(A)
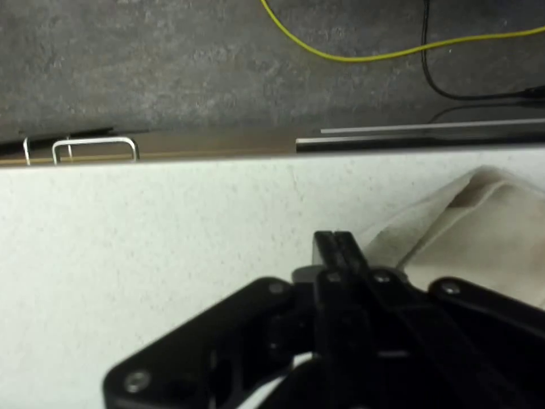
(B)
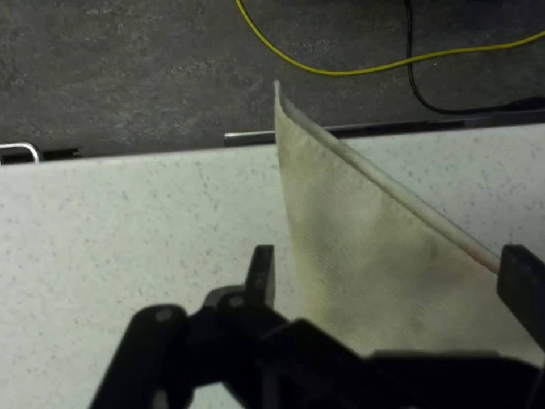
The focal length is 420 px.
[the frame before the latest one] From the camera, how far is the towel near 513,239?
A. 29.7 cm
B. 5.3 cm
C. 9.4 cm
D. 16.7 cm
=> A
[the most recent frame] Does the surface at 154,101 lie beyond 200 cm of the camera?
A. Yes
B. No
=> B
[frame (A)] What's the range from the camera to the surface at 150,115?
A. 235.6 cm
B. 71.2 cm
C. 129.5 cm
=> C
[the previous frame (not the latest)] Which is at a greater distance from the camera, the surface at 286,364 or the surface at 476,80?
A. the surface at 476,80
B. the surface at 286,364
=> A
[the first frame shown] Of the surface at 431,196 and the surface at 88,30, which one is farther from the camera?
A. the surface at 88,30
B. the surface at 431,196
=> A
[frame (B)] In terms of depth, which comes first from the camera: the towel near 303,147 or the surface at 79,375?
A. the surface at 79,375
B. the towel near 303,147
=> B
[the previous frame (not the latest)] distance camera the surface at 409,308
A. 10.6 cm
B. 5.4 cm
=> A
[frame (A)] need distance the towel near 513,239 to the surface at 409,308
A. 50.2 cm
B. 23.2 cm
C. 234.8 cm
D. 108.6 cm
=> B
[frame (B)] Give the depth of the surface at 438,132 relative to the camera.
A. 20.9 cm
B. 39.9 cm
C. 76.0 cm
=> A
